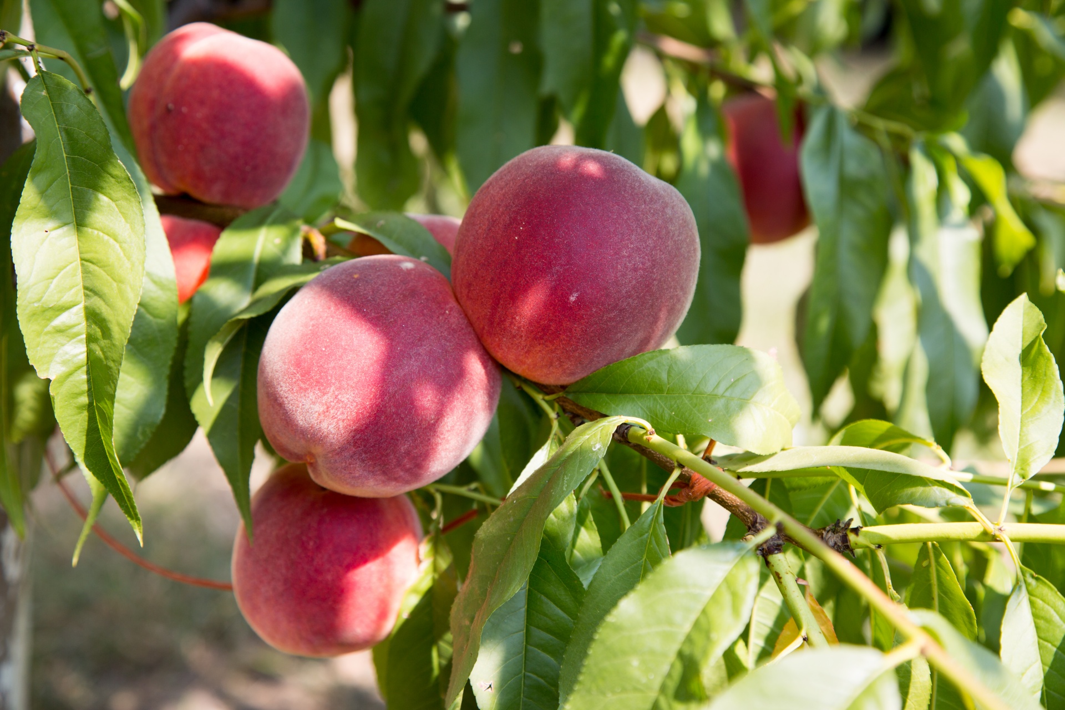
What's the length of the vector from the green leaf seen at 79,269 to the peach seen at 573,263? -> About 14 centimetres
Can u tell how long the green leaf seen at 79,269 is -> About 13 centimetres
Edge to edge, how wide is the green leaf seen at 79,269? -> About 4 centimetres
